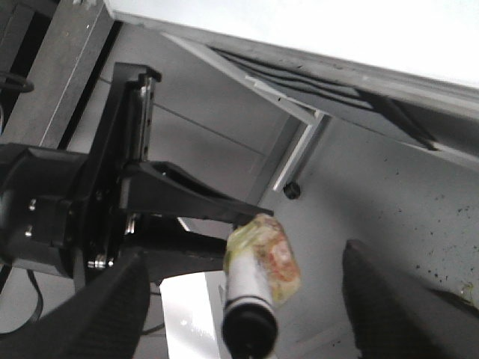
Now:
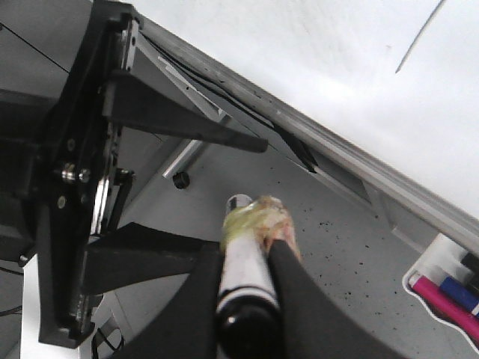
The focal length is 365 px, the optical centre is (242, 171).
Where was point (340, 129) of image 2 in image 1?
[442, 73]
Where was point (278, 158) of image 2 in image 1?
[390, 148]
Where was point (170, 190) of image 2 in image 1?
[282, 202]
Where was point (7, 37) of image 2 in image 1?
hidden
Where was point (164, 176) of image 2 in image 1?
[274, 190]
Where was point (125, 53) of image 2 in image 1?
moved
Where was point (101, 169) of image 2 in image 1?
moved
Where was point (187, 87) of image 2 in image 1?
[278, 98]
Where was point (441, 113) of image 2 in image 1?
out of view
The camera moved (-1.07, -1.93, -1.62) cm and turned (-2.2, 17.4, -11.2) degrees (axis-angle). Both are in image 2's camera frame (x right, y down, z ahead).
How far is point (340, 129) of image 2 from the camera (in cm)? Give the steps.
Match in image 1: (442, 73)
Lens distortion: small
Corrected for the turn = (442, 73) rotated by (2.2, -17.4, 11.2) degrees = (331, 96)
Disparity in y = 96 - 129 = -33 px
Pixels from centre = 96 - 171 = -75 px
Depth = (focal length · move down - pixels from centre · move ahead) / disparity = (365 · (-1.93) - (-75) · (-1.62)) / (-33) = (-704.45 - 121.5) / (-33) = -825.95 / (-33) = 25.0 cm
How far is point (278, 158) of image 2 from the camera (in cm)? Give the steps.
Match in image 1: (390, 148)
Lens distortion: small
Corrected for the turn = (390, 148) rotated by (2.2, -17.4, 11.2) degrees = (275, 153)
Disparity in y = 153 - 158 = -5 px, too small to triangulate
Depth ≈ 130.1 cm
